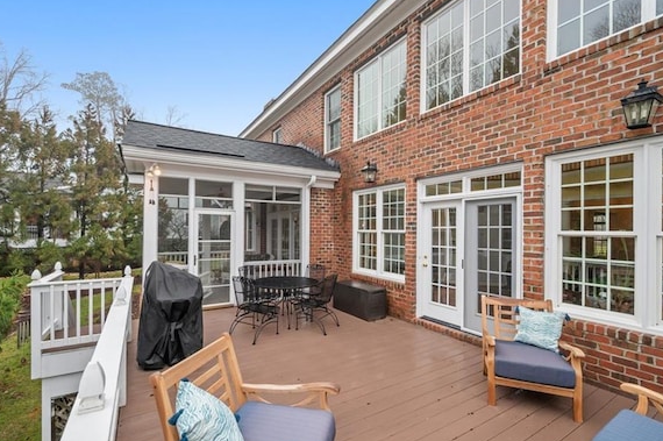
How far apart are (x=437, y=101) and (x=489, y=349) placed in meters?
3.95

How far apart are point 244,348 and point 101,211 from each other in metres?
9.08

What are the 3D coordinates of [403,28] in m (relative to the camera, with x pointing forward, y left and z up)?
(5.97, -1.31, 3.54)

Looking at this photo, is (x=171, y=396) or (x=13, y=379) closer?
(x=171, y=396)

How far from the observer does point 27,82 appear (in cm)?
1153

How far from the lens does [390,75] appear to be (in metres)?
6.42

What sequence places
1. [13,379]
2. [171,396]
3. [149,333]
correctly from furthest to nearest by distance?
[13,379]
[149,333]
[171,396]

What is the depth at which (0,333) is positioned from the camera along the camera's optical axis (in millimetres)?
4586

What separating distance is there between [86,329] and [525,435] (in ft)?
16.3

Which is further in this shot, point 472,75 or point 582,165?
point 472,75

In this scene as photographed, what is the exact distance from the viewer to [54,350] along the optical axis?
12.0 feet

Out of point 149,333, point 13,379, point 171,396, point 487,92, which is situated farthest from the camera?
point 13,379

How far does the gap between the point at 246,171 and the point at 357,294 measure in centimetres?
333

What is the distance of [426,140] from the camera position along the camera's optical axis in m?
5.48

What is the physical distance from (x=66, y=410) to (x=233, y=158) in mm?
4562

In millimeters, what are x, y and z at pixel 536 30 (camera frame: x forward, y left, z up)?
(4010, -2496, 2318)

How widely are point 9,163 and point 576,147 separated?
13561 mm

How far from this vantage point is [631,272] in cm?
335

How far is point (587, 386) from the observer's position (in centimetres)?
347

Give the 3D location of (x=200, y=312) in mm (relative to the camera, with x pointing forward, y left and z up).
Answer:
(3967, 1634, -1139)

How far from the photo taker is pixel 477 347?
14.8ft

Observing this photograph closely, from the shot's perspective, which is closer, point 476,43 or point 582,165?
point 582,165

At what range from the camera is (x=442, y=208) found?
537cm
